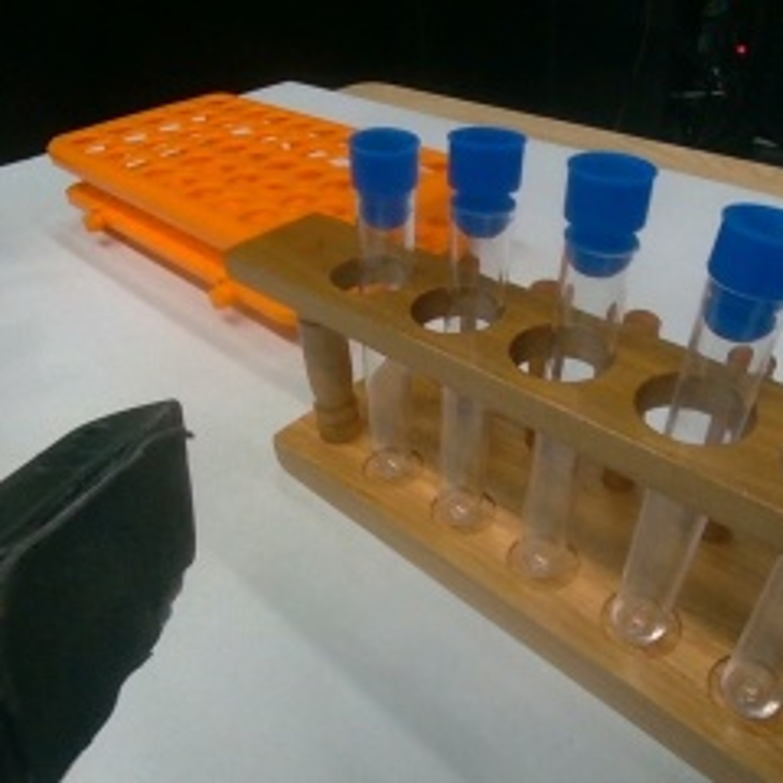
in this photo, which way does the blue cap seen at x=386, y=148 have to slide to end up at the blue-capped test tube seen at x=611, y=177: right or left? Right
Is the width of the blue cap seen at x=386, y=148 greater than 1.3 in? No
